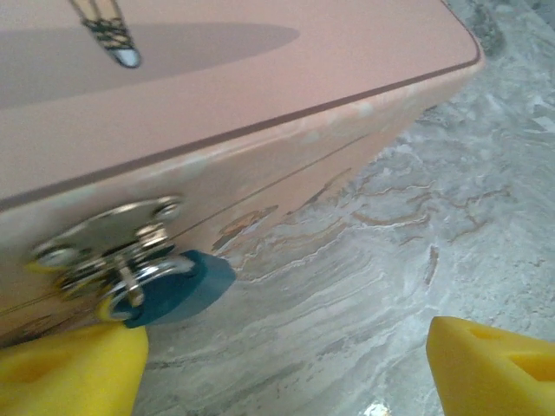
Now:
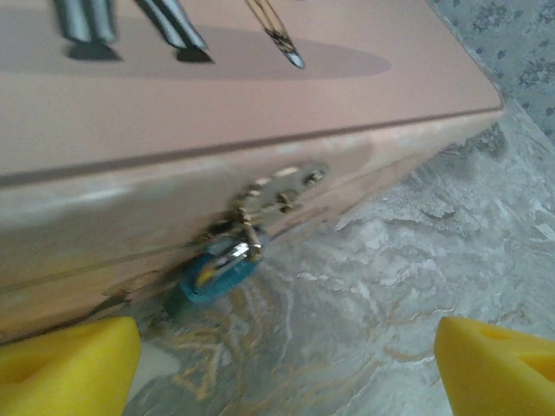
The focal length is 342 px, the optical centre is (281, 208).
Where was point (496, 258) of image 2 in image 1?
[482, 146]
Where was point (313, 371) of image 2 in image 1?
[281, 227]
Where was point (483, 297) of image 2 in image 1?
[464, 178]
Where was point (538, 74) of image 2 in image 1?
out of view
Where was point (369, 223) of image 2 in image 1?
hidden
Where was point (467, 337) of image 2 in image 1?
on the gripper
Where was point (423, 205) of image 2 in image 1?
hidden
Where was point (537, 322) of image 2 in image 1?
[524, 201]
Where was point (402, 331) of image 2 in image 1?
[372, 201]
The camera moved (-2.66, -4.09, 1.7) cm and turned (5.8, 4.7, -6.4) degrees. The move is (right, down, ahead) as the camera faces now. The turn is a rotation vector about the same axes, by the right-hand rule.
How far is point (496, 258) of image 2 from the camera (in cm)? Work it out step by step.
Same point in image 1: (482, 146)
Lens distortion: small
Without the rotation = (482, 146) rotated by (-5.8, -4.7, 6.4) degrees = (448, 203)
Parallax in y = 203 - 258 = -55 px
Pixels from centre = 203 - 208 = -5 px
Depth = (focal length * move down - pixels from centre * move ahead) / parallax = (342 * (-4.09) - (-5) * 1.7) / (-55) = (-1398.78 - (-8.5)) / (-55) = -1390.28 / (-55) = 25.3 cm
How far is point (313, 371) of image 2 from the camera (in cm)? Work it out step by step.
Same point in image 1: (281, 227)
Lens distortion: small
Without the rotation = (281, 227) rotated by (-5.8, -4.7, 6.4) degrees = (249, 260)
Parallax in y = 260 - 371 = -111 px
Pixels from centre = 260 - 208 = 52 px
Depth = (focal length * move down - pixels from centre * move ahead) / parallax = (342 * (-4.09) - 52 * 1.7) / (-111) = (-1398.78 - 88.4) / (-111) = -1487.18 / (-111) = 13.4 cm
